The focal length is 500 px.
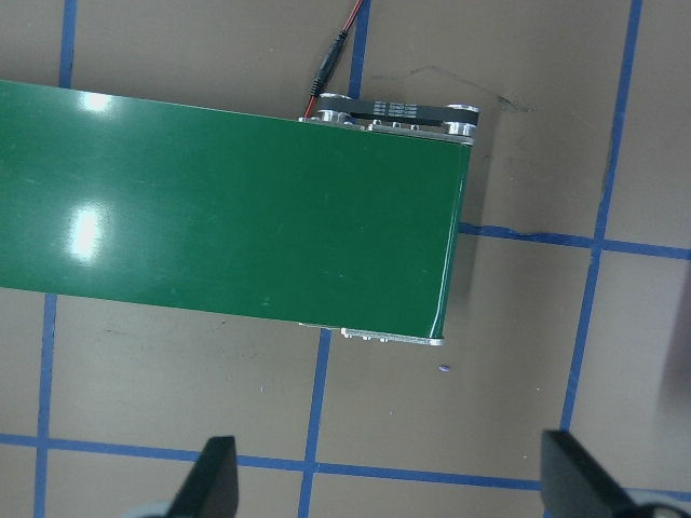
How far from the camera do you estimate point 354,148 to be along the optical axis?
0.370 metres

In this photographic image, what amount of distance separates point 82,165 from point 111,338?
16.3 cm

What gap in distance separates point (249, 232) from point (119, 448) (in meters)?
0.252

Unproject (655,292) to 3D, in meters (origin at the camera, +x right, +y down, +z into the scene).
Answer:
(0.288, 0.033, 0.468)

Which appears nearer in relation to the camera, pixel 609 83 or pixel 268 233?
pixel 268 233

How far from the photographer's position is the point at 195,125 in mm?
364

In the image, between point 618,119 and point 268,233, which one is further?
point 618,119

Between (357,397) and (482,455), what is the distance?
0.440ft

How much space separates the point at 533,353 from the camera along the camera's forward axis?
469 millimetres

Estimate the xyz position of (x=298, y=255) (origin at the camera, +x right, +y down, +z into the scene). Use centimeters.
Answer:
(-3.9, -0.2, 37.8)

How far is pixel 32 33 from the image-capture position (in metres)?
0.412

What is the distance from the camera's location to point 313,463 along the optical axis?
47.0 centimetres

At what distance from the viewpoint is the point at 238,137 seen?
36.6cm

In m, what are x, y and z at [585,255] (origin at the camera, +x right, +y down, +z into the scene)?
(0.217, -0.003, 0.460)

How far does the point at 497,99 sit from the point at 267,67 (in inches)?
7.93

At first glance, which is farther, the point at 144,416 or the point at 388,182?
the point at 144,416

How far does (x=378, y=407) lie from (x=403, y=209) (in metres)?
0.198

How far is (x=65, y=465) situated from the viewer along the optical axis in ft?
1.503

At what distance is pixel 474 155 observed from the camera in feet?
1.454

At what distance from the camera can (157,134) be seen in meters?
0.364

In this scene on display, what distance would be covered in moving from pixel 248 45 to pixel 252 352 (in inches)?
10.53
